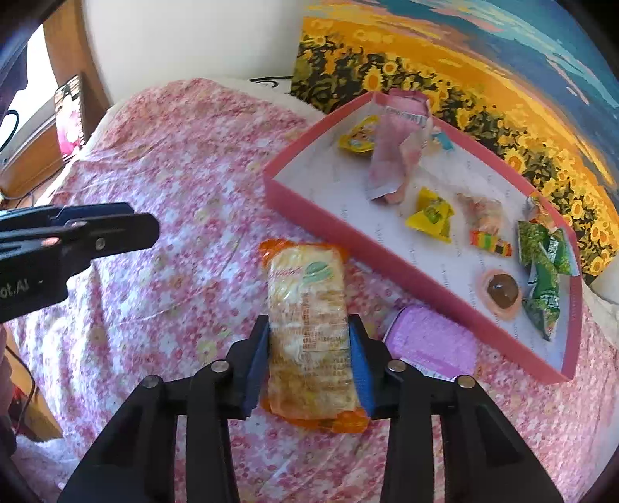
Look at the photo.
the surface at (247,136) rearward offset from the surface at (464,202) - 3.0 centimetres
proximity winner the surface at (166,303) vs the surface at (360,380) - the surface at (360,380)
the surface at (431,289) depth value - 11.1 centimetres
